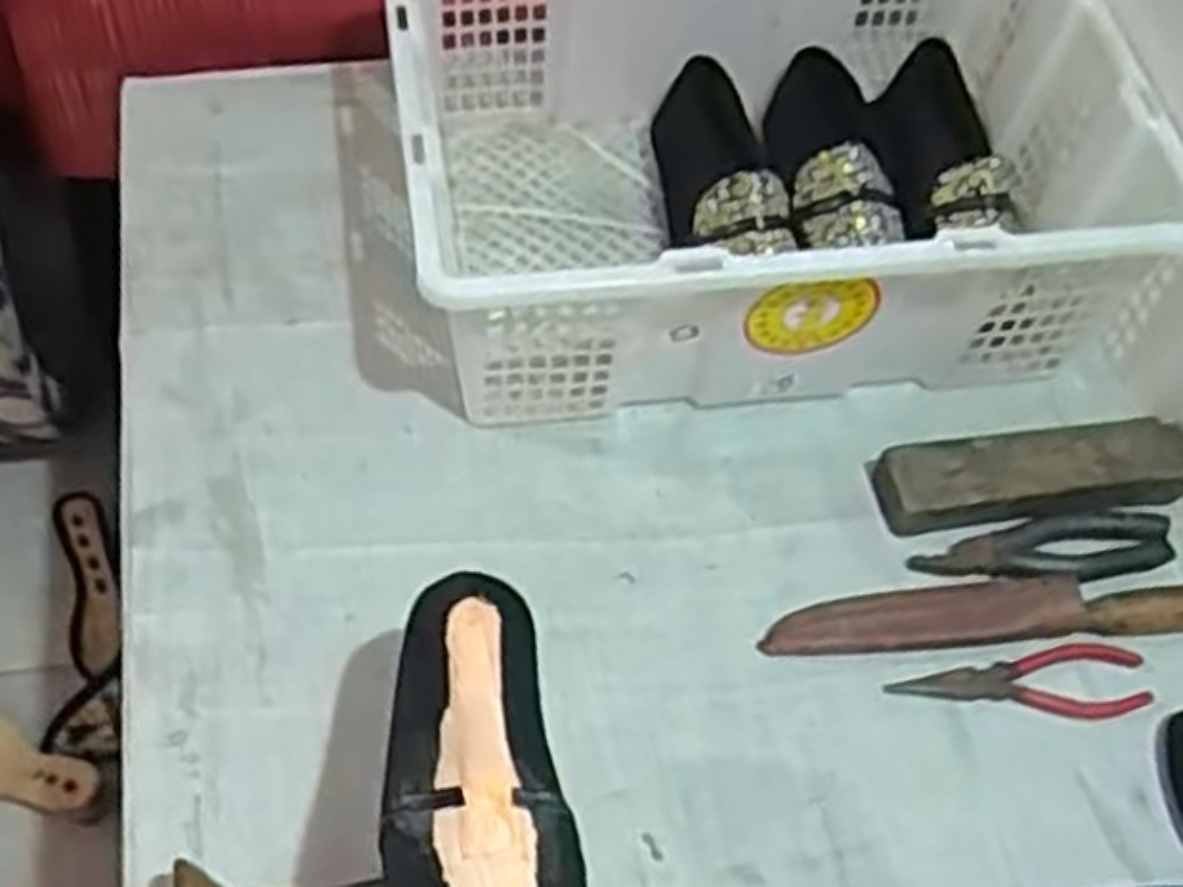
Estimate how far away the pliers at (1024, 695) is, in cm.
77.1
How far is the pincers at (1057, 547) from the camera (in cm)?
80.8
